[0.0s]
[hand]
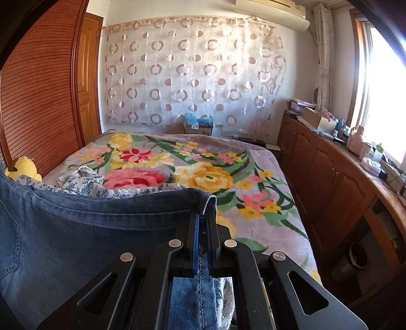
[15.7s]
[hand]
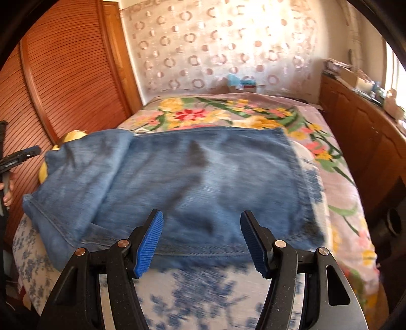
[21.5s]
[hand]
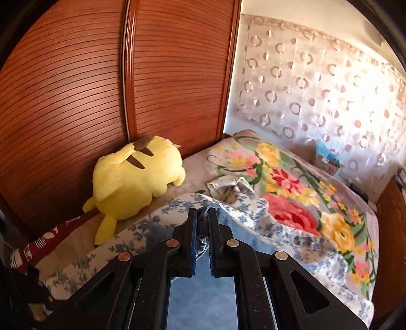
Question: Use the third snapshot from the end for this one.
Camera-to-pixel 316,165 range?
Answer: About 102.2 cm.

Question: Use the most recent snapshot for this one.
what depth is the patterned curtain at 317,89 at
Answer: About 111.1 cm.

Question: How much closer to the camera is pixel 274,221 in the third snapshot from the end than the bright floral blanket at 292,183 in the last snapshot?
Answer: 27.0 cm.

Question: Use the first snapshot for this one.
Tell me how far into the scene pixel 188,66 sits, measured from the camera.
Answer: About 142.2 cm.

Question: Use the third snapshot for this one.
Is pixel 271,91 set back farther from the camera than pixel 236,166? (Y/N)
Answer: Y.

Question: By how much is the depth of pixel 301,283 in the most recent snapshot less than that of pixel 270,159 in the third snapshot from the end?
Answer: 97.9 cm.

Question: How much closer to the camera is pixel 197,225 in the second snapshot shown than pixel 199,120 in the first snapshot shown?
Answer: 151.8 cm.

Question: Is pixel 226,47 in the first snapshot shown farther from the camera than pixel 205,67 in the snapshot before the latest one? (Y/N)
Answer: N.

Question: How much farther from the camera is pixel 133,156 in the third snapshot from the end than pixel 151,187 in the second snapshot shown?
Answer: 69.3 cm.

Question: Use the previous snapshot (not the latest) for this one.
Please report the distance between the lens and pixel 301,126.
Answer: About 76.3 cm.

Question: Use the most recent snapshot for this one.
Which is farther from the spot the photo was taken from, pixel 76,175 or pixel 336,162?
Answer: Pixel 336,162.

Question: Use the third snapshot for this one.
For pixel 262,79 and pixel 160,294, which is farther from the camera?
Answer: Pixel 262,79.

